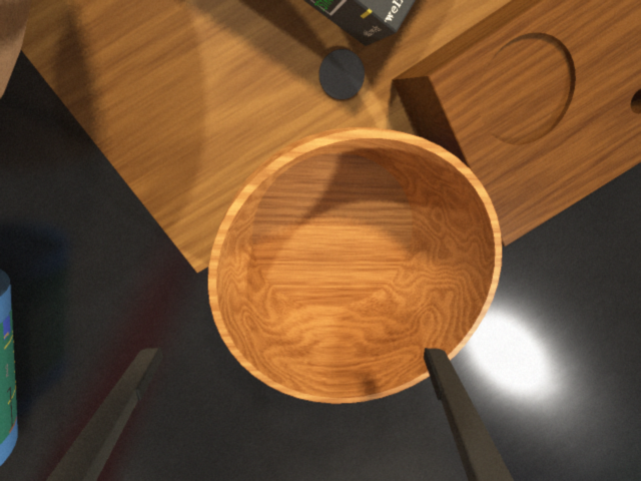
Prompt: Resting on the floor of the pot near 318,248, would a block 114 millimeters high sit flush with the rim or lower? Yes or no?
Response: No

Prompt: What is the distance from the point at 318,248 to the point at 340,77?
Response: 100 millimeters

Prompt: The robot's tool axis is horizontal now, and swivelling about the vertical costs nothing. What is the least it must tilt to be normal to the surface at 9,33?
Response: 10°

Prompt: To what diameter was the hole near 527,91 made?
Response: 50 millimeters

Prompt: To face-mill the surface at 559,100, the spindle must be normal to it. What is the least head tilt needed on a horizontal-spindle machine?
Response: 90°

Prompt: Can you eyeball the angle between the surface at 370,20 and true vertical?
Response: 0°

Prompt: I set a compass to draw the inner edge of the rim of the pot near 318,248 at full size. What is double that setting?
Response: 132 millimeters

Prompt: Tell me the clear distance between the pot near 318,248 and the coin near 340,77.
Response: 25 millimeters

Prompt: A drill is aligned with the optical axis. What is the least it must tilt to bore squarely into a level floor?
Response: 22°

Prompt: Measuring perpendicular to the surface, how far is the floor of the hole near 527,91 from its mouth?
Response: 3 millimeters

